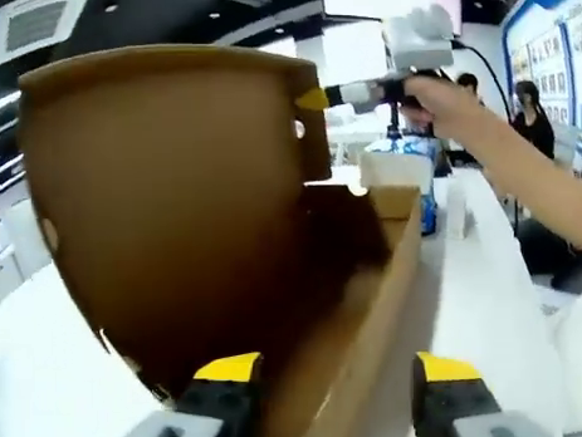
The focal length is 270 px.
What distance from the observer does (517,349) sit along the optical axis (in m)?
0.140

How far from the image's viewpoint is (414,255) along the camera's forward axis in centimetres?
25.3

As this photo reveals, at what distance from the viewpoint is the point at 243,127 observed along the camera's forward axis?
22.8 cm

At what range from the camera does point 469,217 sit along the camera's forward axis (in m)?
0.372

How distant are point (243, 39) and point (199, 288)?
5.351 metres

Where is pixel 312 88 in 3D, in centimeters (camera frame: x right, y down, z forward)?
(1.9, -14.8, 27.4)

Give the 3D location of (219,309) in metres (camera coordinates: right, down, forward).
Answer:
(-0.062, 0.074, 0.207)

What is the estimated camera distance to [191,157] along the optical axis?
18.8cm

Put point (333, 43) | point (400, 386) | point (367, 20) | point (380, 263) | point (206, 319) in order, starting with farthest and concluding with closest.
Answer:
point (333, 43)
point (367, 20)
point (380, 263)
point (206, 319)
point (400, 386)

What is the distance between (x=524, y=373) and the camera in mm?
117

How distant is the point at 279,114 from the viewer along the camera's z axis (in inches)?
10.63

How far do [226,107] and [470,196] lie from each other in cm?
49.5

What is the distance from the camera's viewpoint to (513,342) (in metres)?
0.148

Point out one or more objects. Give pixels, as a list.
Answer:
- white bench [35,389]

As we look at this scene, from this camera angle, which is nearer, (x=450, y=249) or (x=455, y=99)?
(x=455, y=99)

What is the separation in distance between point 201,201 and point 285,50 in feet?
17.566

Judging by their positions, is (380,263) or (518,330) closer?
(518,330)

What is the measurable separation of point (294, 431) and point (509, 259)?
0.316 m
